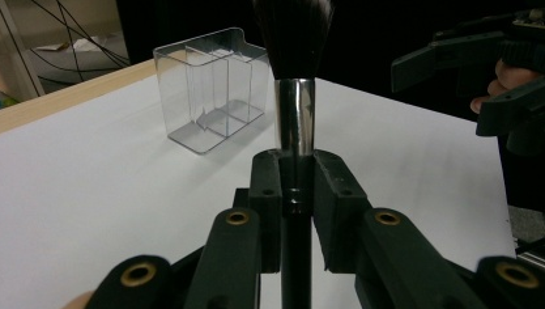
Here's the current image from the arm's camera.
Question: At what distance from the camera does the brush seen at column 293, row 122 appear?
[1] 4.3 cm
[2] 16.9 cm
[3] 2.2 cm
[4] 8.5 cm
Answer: 4

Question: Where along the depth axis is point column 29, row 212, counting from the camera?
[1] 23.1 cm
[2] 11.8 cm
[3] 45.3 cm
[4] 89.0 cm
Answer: 1

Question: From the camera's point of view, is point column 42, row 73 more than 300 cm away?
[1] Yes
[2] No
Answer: 2

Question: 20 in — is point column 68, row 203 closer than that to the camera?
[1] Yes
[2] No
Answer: 1

